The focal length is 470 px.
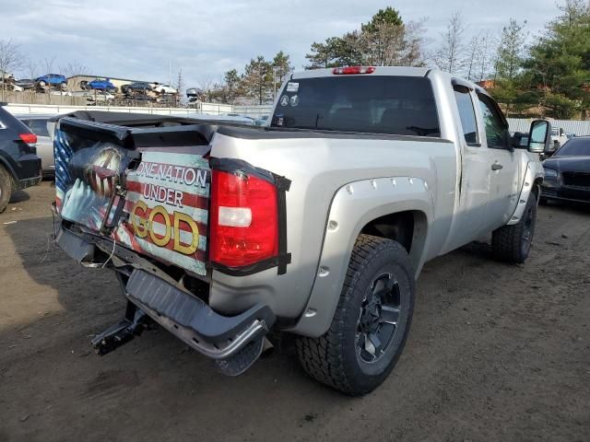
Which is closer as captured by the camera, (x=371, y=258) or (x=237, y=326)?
(x=237, y=326)

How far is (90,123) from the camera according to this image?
9.21ft

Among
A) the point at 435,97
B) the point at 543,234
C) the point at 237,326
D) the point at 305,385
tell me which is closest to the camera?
the point at 237,326

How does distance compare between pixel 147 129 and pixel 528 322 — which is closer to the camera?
pixel 147 129

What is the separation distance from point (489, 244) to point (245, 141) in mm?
5266

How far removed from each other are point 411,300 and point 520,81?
4172cm

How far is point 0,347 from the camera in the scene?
326cm

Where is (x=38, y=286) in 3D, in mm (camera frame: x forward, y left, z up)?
(4367, 2380, -611)

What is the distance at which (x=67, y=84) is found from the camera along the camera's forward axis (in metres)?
38.9

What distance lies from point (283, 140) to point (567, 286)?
4.07 metres

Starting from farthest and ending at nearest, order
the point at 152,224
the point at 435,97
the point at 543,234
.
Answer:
the point at 543,234 > the point at 435,97 > the point at 152,224

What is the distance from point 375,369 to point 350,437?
0.47 m

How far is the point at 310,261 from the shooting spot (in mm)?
2271

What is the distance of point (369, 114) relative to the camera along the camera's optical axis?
157 inches

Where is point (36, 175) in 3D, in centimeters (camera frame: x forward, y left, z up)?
(798, 438, 77)

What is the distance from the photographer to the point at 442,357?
3.30 m

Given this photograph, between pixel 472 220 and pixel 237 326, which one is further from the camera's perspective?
pixel 472 220

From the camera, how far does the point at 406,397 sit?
2.82 metres

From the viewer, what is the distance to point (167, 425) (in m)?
2.52

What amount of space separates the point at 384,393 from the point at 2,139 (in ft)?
24.4

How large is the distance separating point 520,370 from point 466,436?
3.01 ft

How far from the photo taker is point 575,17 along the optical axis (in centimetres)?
3781

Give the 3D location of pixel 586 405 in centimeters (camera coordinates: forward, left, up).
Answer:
(276, -171, -108)
